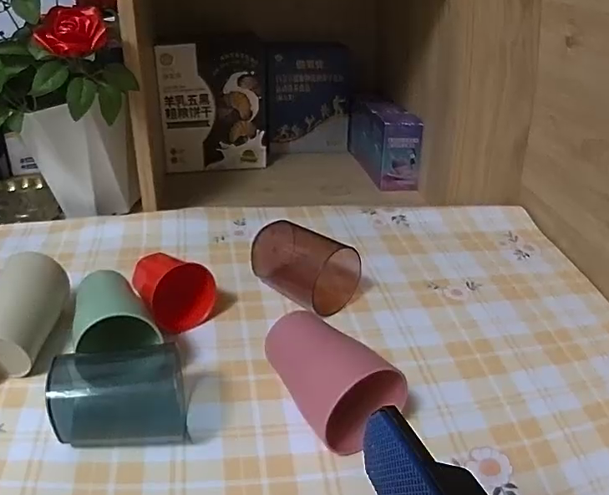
Find the depth of point 535,250. Measure in cm. 64.2 cm
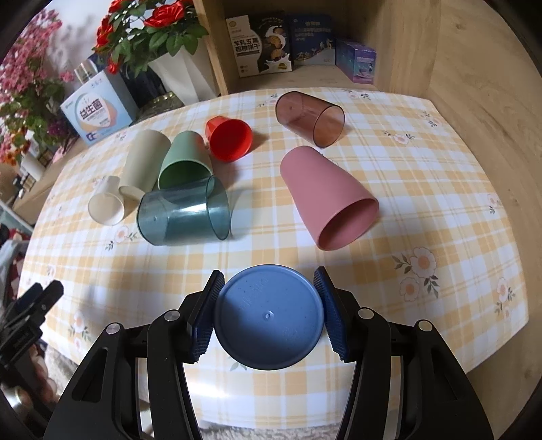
Find the depth of point 211,352. Measure in cm. 17.5 cm
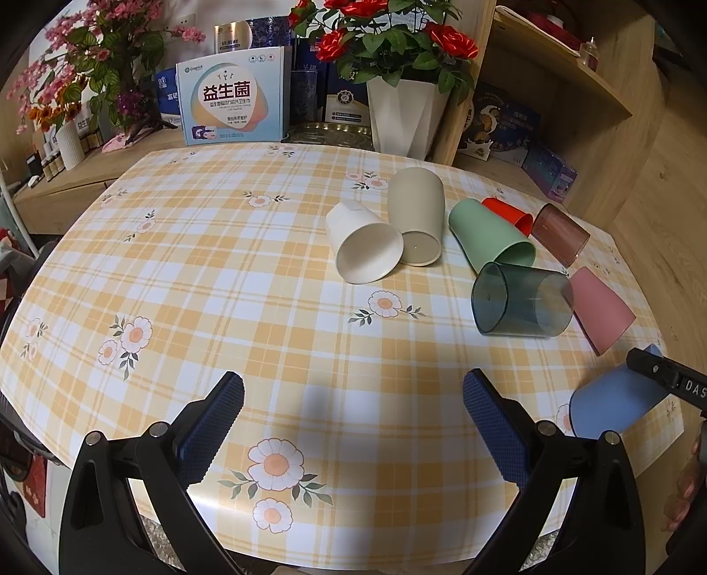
Find the depth of point 579,349. Measure in cm. 24.2 cm
